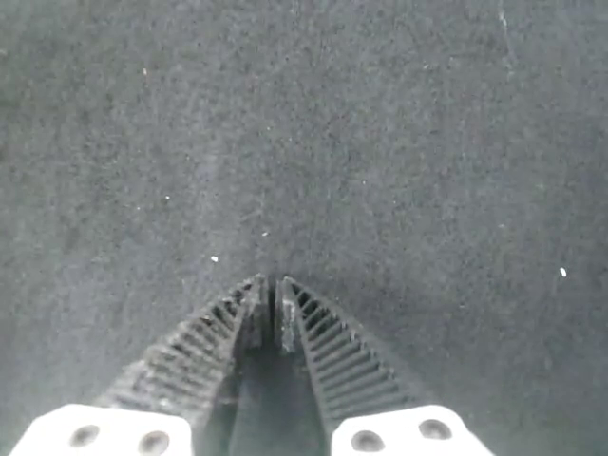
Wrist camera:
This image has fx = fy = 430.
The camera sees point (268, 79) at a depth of 14 cm.
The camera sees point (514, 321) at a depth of 13 cm.
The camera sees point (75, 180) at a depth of 14 cm.
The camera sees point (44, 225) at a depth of 14 cm.
